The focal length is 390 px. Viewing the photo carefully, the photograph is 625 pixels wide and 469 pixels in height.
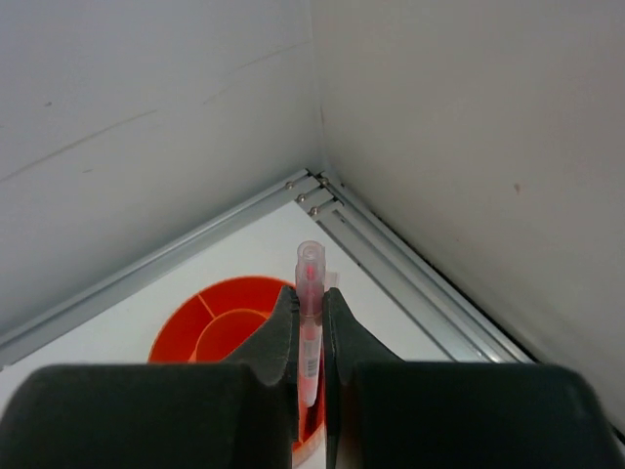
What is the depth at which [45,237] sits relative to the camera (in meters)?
0.40

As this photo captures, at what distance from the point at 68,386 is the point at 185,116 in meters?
0.42

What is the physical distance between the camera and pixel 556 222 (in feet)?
1.01

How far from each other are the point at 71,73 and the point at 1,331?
30.4 cm

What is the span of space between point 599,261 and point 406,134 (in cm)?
20.7

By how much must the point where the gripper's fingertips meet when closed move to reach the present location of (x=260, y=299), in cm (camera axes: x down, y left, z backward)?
(3.1, 4.8, -18.9)

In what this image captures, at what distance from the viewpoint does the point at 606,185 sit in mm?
261

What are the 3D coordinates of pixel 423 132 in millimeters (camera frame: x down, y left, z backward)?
(-104, -105, -380)

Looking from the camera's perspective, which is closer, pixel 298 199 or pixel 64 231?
pixel 64 231

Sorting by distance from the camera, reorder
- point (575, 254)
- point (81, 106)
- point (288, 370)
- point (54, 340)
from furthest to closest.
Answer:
point (54, 340) → point (81, 106) → point (575, 254) → point (288, 370)

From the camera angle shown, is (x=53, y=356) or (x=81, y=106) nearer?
(x=81, y=106)

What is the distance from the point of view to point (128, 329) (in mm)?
404

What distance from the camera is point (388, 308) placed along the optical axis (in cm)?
41.0

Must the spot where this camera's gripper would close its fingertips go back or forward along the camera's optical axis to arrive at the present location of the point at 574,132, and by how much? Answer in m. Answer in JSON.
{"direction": "forward", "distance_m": 0.111}

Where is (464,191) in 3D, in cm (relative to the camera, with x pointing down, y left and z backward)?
(-4.4, -14.5, -37.7)

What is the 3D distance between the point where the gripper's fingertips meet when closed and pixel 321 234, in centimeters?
32.0

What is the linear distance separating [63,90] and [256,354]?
34.9 cm

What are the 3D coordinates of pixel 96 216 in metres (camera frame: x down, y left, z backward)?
(-0.022, 0.241, -0.415)

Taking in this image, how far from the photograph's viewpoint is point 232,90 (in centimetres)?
42.2

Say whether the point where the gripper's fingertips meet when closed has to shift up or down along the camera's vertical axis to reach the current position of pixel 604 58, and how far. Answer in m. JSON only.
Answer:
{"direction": "up", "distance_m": 0.128}

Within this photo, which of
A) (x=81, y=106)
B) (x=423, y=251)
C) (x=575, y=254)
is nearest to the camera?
(x=575, y=254)

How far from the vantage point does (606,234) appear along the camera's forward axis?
0.28 m

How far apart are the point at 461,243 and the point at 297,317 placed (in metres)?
0.35

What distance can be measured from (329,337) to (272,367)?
0.02 meters

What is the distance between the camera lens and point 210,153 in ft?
1.50

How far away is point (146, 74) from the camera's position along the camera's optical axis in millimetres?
357

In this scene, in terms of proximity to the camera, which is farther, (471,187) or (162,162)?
(162,162)
